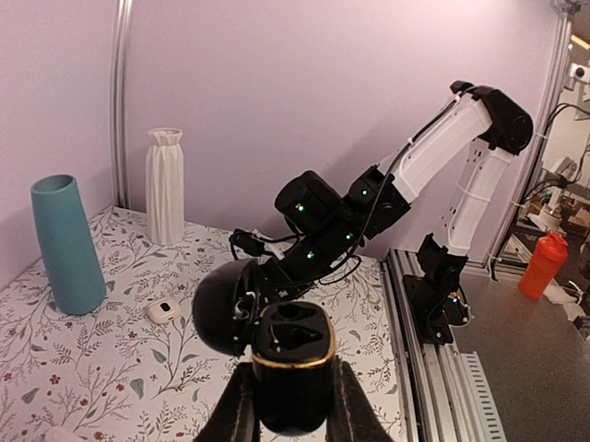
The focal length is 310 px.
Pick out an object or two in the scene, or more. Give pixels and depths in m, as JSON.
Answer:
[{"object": "black charging case", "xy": [293, 354], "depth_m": 0.072}]

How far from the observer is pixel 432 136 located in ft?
1.269

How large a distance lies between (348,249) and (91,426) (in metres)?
0.415

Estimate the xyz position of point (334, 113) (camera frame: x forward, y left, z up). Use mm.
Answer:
(644, -90, 220)

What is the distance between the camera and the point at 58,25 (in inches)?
16.22

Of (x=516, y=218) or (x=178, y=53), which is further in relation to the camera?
(x=516, y=218)

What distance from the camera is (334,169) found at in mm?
697

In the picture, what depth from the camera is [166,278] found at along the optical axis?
0.547 meters

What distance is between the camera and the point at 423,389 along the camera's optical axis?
396mm

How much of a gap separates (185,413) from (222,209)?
1.723 ft

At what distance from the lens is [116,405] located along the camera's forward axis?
305 millimetres

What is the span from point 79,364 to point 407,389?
1.560 ft

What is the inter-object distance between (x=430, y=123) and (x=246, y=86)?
410 mm

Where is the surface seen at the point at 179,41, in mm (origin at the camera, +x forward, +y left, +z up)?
(610, 256, 398)

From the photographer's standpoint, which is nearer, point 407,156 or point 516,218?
point 407,156

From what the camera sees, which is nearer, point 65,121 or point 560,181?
point 65,121

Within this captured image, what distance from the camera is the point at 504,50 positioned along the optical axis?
52.0 centimetres

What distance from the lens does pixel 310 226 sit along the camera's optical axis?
1.332 feet
